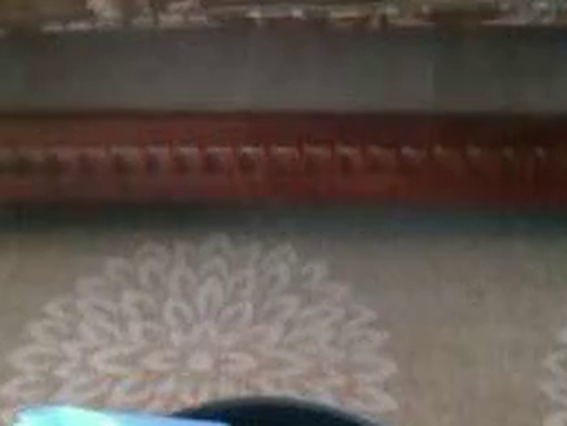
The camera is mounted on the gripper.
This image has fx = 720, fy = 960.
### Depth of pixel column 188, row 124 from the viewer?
35.1 in

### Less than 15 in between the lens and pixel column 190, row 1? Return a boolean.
False

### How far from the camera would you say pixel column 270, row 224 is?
41.1 in

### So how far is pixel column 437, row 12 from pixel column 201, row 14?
9.5 in

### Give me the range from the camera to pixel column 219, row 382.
31.3 in

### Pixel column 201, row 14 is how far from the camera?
30.1 in

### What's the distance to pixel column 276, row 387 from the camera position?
31.2 in

